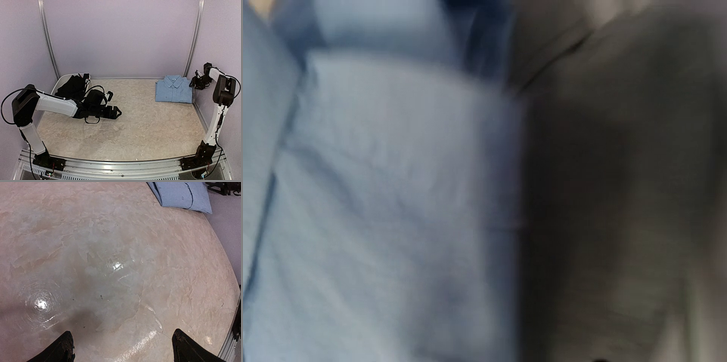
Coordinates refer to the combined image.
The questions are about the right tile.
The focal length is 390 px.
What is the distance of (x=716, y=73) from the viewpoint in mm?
128

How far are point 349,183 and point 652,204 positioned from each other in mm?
106

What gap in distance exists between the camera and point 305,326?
0.421ft

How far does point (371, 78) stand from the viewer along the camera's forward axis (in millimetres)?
98

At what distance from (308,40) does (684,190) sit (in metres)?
0.139

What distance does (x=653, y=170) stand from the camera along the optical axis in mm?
137

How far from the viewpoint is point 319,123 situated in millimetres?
107

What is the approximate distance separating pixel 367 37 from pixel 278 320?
109mm

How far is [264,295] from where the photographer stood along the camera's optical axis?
0.433 ft

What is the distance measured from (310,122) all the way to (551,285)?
10.4 centimetres

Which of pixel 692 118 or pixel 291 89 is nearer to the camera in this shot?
pixel 291 89

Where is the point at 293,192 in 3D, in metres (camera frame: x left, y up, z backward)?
(0.059, -0.003, -0.113)

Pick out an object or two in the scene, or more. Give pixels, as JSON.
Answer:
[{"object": "grey shirt", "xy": [614, 196]}]

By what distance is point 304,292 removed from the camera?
0.124 meters

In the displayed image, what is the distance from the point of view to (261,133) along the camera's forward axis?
10.8 cm

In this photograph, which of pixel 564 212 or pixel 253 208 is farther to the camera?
pixel 564 212

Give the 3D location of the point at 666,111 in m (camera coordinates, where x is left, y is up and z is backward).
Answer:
(-0.070, 0.026, -0.135)
